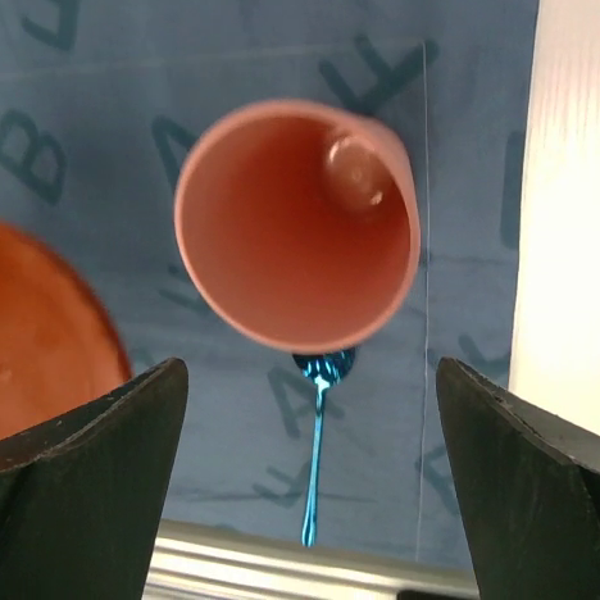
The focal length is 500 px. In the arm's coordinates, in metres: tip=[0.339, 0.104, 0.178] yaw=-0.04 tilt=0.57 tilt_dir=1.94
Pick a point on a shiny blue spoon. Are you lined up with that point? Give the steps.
Shiny blue spoon: pixel (327, 369)
Spot straight below the gripper: (350, 293)
Offset right in the image ~ -0.029 m
Offset up in the image ~ -0.085 m
Image right, in the arm's axes = (cos(yaw), sin(yaw)) = (cos(-0.04), sin(-0.04)) = (0.999, -0.040)
Image up, in the arm's axes = (-sin(yaw), cos(yaw)) = (0.040, 0.999)
Move = offset right * image right + offset up * image up = -0.029 * (0.999, -0.040) + (-0.085) * (0.040, 0.999) = (-0.032, -0.084) m
New position = tip + move = (0.339, 0.104) + (-0.032, -0.084) = (0.307, 0.020) m
Length of the move = sqrt((-0.032)**2 + (-0.084)**2) = 0.090 m
Lined up (within 0.02 m)? 0.090 >= 0.02, so no
